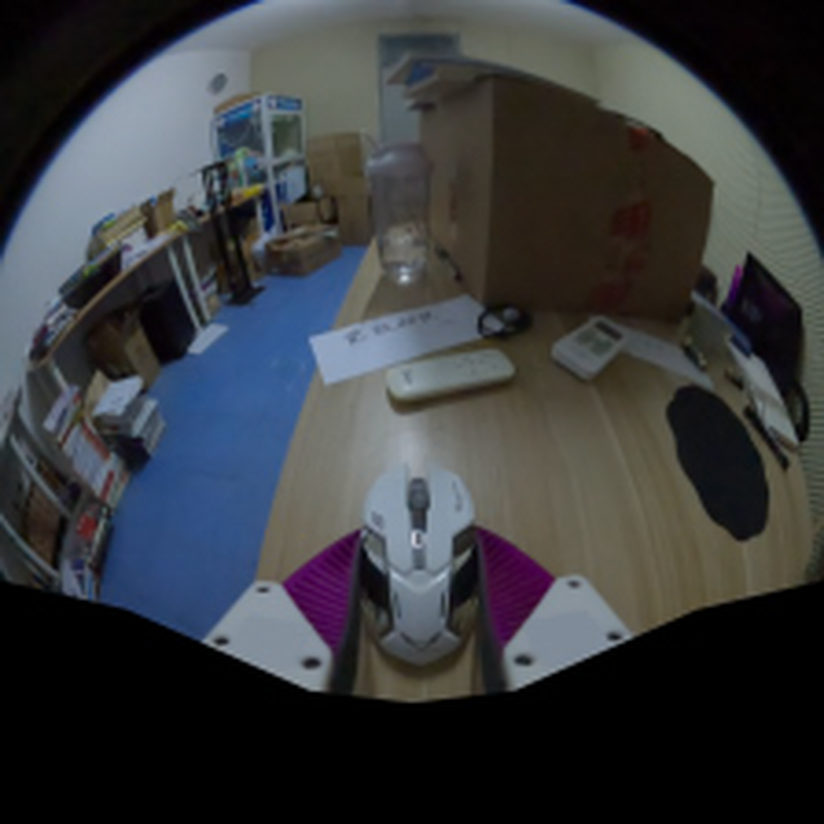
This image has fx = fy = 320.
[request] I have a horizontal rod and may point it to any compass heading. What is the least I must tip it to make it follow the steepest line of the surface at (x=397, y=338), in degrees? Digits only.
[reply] 0
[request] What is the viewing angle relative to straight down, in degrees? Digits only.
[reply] 43
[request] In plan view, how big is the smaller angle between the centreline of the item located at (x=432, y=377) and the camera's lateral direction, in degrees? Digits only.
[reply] 15
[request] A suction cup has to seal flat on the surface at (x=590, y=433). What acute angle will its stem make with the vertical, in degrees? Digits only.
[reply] 0
